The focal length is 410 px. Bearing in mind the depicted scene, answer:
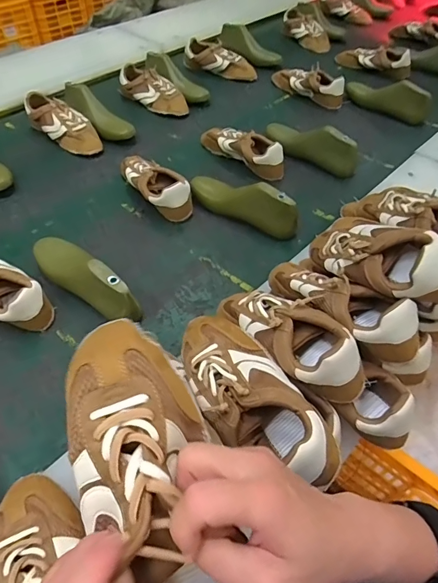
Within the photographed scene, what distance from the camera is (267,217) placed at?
2.539ft

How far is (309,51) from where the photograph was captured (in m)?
1.44

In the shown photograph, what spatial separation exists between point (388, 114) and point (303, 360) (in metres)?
0.94

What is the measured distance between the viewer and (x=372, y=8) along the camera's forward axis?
5.494ft

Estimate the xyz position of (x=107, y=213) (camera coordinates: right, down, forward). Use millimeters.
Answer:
(-226, -159, 820)

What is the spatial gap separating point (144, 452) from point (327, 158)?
2.704 feet

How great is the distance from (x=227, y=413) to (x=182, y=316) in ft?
0.92

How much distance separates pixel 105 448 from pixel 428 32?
5.892ft

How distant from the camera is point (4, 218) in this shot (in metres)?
0.80

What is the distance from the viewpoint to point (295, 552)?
20.6 cm

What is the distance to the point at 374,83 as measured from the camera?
4.313 ft

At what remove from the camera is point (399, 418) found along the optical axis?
1.439 ft

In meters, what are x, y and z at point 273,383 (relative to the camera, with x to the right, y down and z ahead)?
(0.056, 0.095, 0.418)

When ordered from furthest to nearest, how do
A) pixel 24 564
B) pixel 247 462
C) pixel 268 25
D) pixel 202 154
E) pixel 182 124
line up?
pixel 268 25 → pixel 182 124 → pixel 202 154 → pixel 24 564 → pixel 247 462

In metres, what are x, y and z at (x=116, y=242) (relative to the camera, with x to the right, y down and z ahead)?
(-0.192, -0.091, 0.755)

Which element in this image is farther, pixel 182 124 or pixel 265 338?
pixel 182 124

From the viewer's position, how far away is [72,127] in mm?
948

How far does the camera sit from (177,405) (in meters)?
0.27

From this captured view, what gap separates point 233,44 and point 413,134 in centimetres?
66.3

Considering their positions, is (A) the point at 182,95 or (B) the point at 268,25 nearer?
(A) the point at 182,95

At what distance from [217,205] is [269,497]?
660 mm

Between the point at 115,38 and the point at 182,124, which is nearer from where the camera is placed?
the point at 182,124

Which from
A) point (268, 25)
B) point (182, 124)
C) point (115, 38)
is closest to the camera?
point (182, 124)
